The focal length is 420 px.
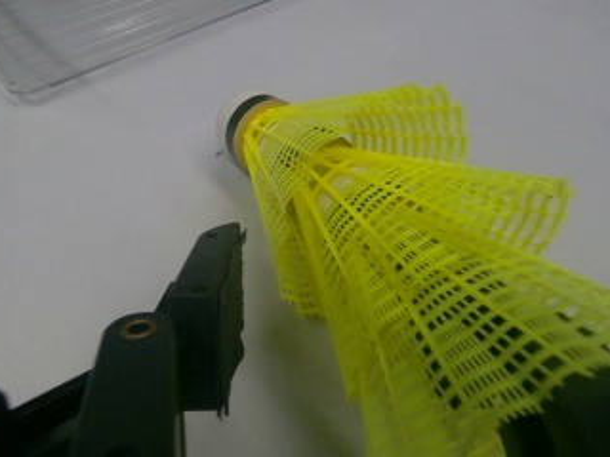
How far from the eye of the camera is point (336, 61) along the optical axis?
201 mm

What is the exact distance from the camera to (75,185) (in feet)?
0.47

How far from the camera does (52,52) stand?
0.618ft

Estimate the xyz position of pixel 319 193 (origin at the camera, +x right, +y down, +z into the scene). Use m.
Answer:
(0.003, -0.008, 0.098)

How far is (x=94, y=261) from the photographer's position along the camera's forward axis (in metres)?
0.12

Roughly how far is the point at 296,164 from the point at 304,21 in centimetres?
15.0

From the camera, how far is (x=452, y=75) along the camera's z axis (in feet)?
0.66

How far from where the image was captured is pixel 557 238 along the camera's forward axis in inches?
5.68

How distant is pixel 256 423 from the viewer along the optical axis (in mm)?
102

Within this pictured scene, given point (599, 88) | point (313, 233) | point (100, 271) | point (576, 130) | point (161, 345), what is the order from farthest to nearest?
point (599, 88)
point (576, 130)
point (100, 271)
point (313, 233)
point (161, 345)

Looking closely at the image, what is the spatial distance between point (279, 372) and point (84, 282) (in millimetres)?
64

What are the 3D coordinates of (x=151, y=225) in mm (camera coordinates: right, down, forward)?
(-51, -1, 135)

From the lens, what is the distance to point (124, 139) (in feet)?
0.52

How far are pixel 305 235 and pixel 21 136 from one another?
0.13 meters

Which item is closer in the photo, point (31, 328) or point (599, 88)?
point (31, 328)

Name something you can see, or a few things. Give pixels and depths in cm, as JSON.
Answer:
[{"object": "shuttlecock", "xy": [414, 286], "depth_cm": 7.5}]

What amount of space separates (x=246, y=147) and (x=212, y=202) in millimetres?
27

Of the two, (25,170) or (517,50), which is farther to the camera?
(517,50)
